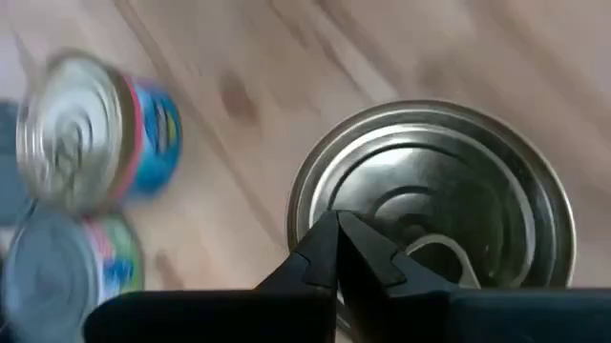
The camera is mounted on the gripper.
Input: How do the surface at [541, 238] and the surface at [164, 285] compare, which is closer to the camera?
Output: the surface at [541, 238]
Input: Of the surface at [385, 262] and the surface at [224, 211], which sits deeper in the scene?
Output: the surface at [224, 211]
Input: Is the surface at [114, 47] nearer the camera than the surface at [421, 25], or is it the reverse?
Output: the surface at [421, 25]
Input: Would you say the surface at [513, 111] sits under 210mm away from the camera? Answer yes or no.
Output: yes
